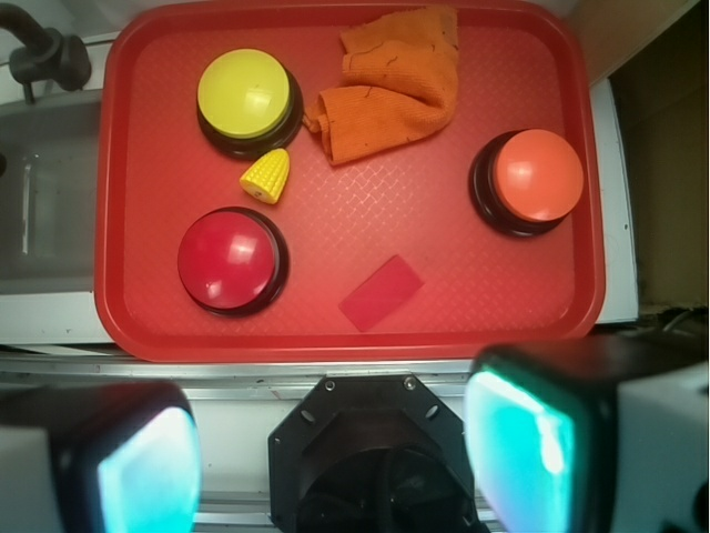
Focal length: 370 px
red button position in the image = column 232, row 259
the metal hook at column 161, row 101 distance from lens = metal hook not found
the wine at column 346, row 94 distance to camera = not in frame
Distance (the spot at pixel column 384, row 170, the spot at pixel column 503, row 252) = 119 mm
